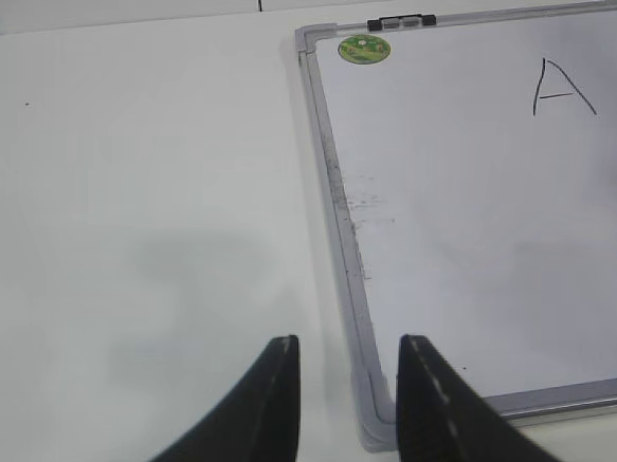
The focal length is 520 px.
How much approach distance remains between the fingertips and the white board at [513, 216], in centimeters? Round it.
28 cm in the pointing direction.
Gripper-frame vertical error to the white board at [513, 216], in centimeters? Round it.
The gripper should go 6 cm down.
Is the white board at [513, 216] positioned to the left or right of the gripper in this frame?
Right, as far as I can tell.
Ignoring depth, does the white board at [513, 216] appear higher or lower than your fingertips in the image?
The white board at [513, 216] is higher in the image.
